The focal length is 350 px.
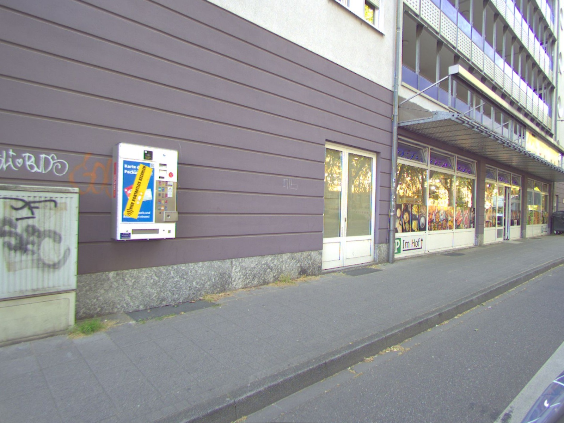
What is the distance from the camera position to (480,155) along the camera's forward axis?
12317 mm

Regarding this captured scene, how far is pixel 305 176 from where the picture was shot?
20.2ft

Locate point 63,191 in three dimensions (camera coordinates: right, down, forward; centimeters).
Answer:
(-210, -19, 337)

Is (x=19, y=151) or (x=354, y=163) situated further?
(x=354, y=163)

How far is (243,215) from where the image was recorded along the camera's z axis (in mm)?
5256

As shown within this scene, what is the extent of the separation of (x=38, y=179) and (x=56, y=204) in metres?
0.41

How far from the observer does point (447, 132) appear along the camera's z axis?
921 centimetres

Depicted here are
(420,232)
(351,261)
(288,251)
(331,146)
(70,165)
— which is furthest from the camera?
(420,232)

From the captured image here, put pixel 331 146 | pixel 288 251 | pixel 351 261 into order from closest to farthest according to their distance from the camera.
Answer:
pixel 288 251
pixel 331 146
pixel 351 261

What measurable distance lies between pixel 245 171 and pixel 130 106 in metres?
1.80

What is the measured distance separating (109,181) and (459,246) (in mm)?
10626

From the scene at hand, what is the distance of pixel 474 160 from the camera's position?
1262 cm

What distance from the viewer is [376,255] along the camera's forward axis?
7963mm

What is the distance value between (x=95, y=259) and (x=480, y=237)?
1263cm

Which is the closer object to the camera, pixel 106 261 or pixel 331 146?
pixel 106 261

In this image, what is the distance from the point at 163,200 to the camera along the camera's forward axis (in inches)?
161

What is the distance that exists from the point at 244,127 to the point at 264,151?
0.50m

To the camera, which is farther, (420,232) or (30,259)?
(420,232)

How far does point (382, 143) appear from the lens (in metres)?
7.85

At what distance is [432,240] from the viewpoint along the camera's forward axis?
1007cm

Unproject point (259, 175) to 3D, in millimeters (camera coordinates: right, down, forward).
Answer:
(-343, -547, 5476)

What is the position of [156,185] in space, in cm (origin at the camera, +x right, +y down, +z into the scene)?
(-145, -29, 404)

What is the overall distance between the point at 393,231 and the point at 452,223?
4001mm
